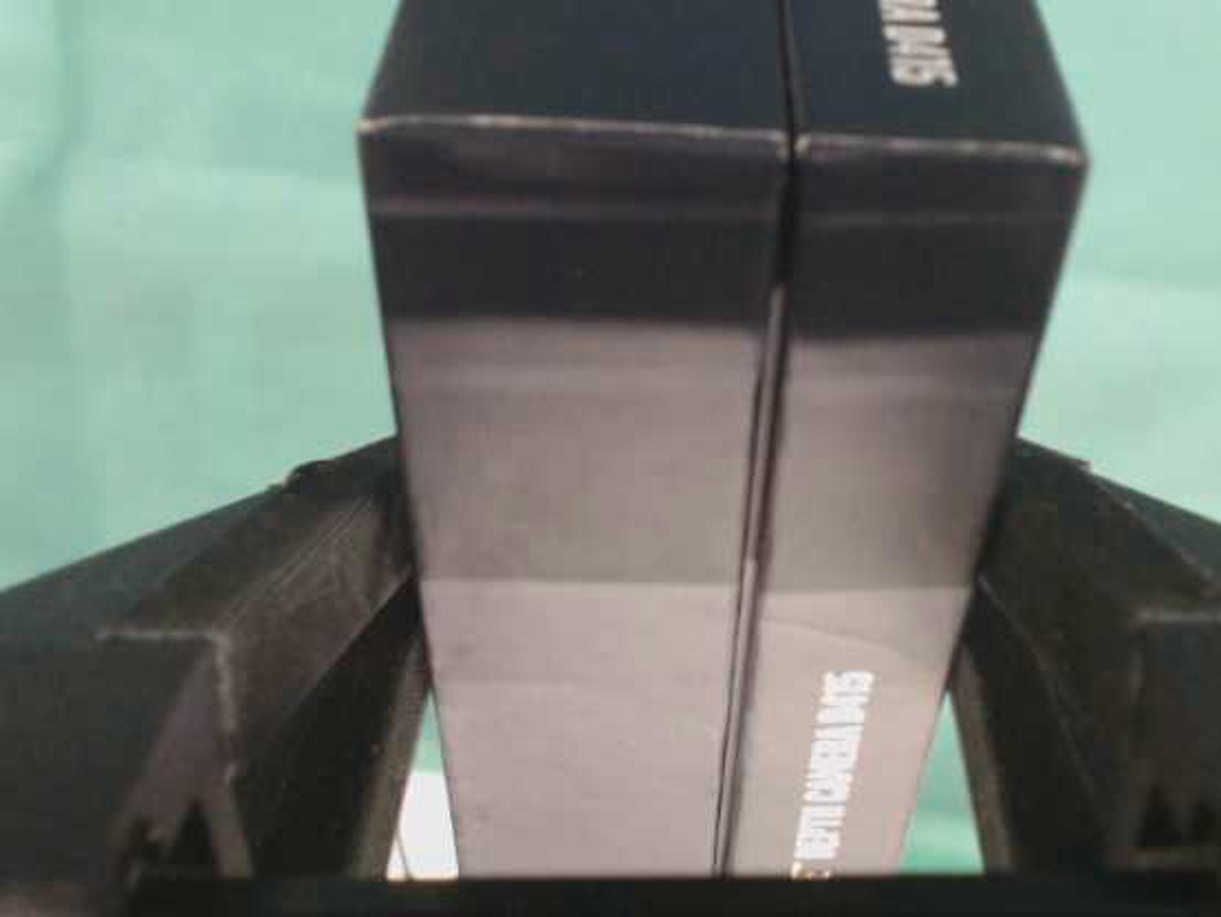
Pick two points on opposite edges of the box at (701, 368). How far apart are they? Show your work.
Real size ≈ 5.0 cm
Edges: (391, 368), (1032, 368)
Size in the image = 1032 − 391 = 641 px
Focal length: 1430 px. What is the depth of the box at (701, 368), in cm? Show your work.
Depth = focal length × real size / size in the image = 1430 × 5.0 / 641 = 11.2 cm
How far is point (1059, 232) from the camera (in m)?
0.102
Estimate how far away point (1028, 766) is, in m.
0.126
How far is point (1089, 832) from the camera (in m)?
0.120
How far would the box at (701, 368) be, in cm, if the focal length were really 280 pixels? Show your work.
Depth = focal length × real size / size in the image = 280 × 5.0 / 641 = 2.2 cm
